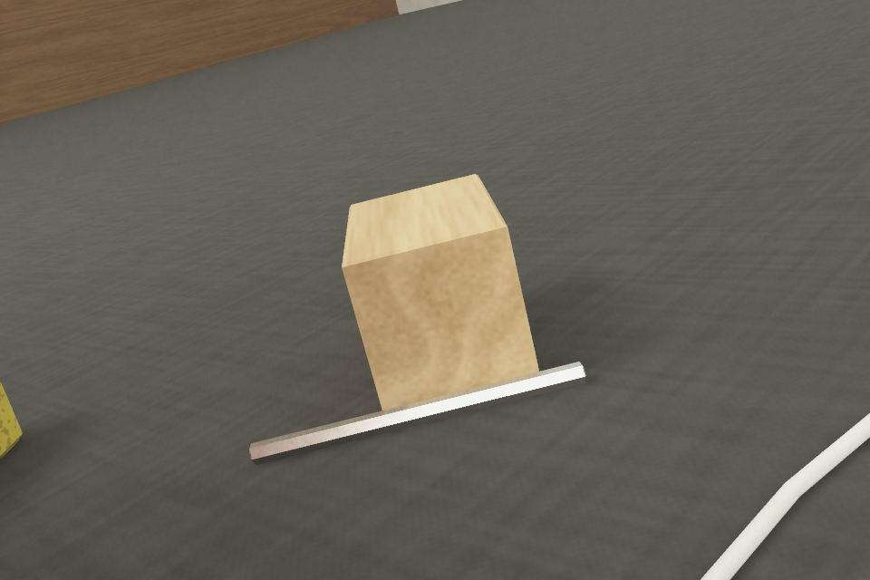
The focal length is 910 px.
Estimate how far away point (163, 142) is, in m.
1.057
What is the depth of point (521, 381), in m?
0.216
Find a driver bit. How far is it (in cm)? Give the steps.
Pixel: (418, 413)
Edge pixels: (250, 455), (584, 371)
Apparent size = √((584 − 250)² + (455 − 371)²) = 344 px
True size ≈ 8.2 cm
Depth = focal length × true size ÷ apparent size = 910 × 8.2 ÷ 344 = 21.7 cm
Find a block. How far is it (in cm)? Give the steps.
Pixel: (436, 292)
Edge pixels: (354, 310), (517, 270)
Apparent size = √((517 − 354)² + (310 − 270)²) = 168 px
True size ≈ 3.9 cm
Depth = focal length × true size ÷ apparent size = 910 × 3.9 ÷ 168 = 21.1 cm
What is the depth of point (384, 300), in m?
0.213
